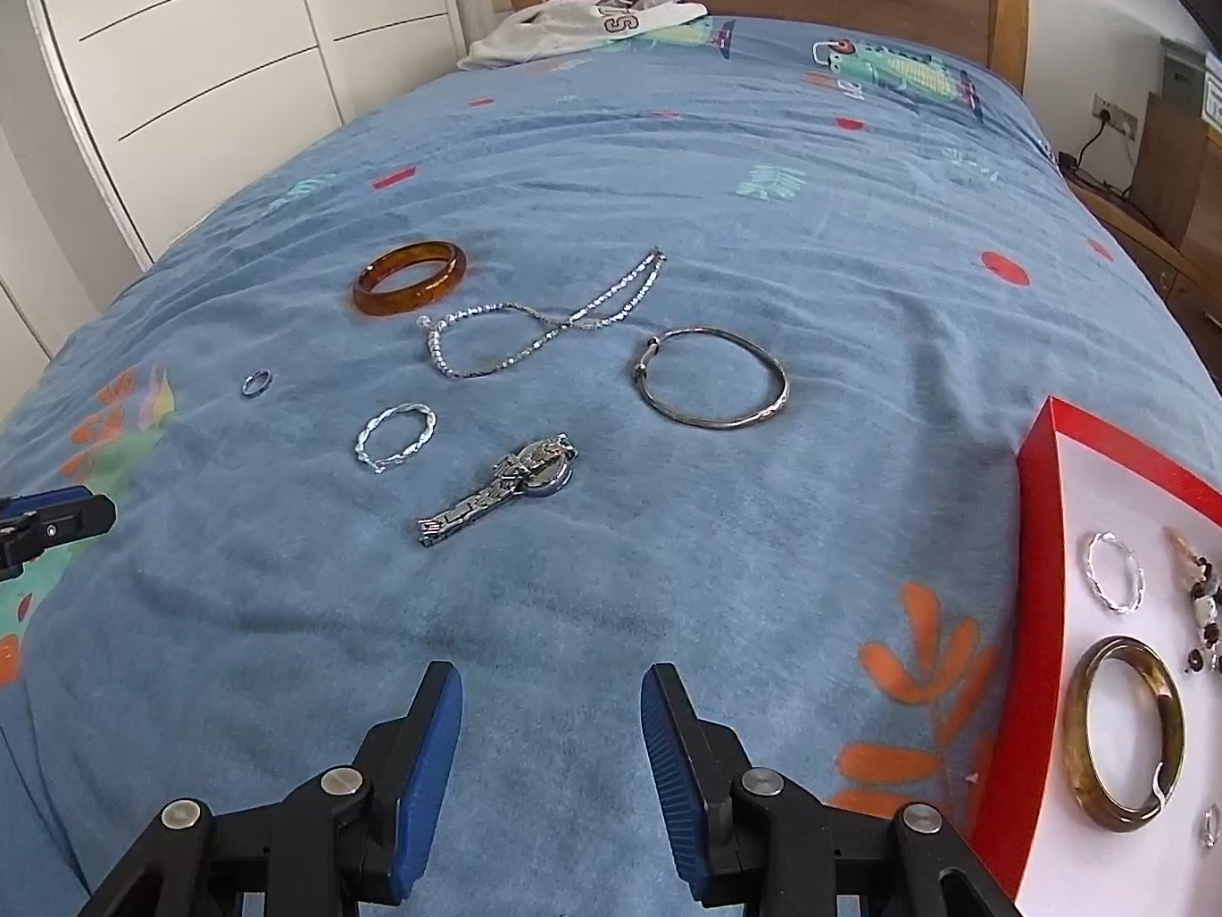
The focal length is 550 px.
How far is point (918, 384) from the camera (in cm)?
21.1
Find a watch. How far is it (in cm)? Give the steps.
Location: (506, 486)
Opposite edges: (419, 529), (577, 450)
Size in pixels = sqrt((577 - 419)**2 + (529 - 450)**2) = 177 px
Physical size ~ 6.8 cm
Depth = focal length * physical size / size in pixels = 550 * 6.8 / 177 = 21.1 cm
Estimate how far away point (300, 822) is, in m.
0.064
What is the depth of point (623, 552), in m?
0.184
